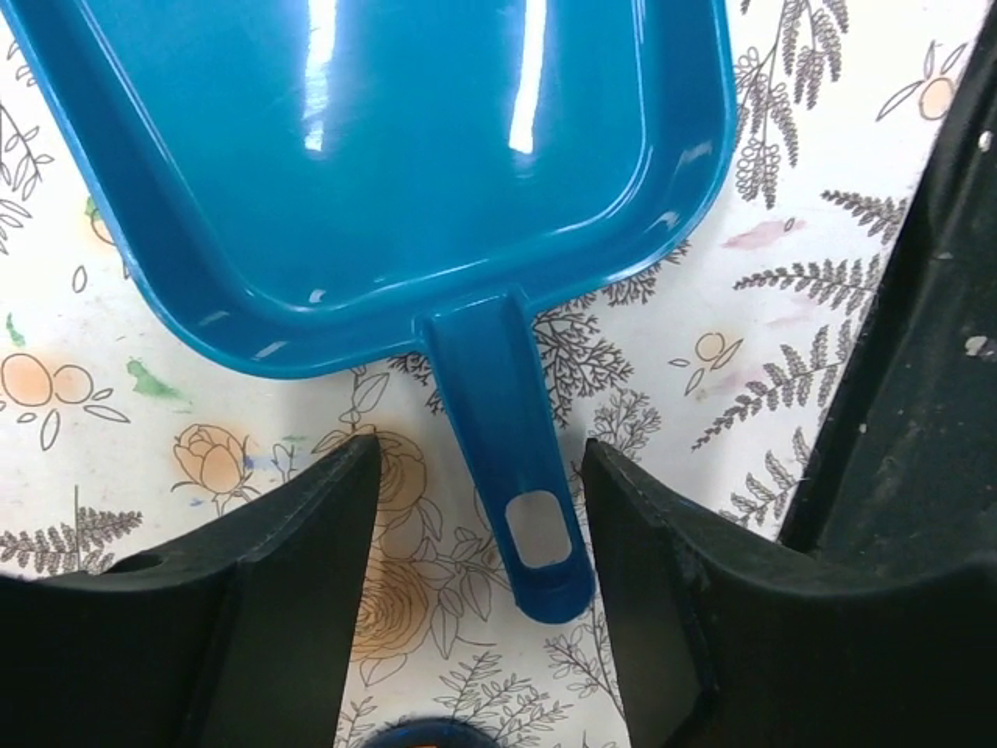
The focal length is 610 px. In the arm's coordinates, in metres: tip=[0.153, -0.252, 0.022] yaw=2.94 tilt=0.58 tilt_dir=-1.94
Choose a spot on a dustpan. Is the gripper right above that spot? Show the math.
Dustpan: at (337, 186)
Where the gripper would land: (480, 453)
Error right in the image: about -0.030 m
Error up in the image: about 0.063 m
Image right, in the arm's axes = (cos(yaw), sin(yaw)) = (cos(2.94), sin(2.94)) = (-0.980, 0.200)
Image up, in the arm's axes = (-sin(yaw), cos(yaw)) = (-0.200, -0.980)
Move = error right * image right + error up * image up = -0.030 * (-0.980, 0.200) + 0.063 * (-0.200, -0.980) = (0.017, -0.068) m
New position = tip + move = (0.153, -0.252) + (0.017, -0.068) = (0.170, -0.320) m
Length of the move = sqrt(0.017^2 + (-0.068)^2) = 0.070 m
Lined up (within 0.02 m)? 0.070 >= 0.02, so no
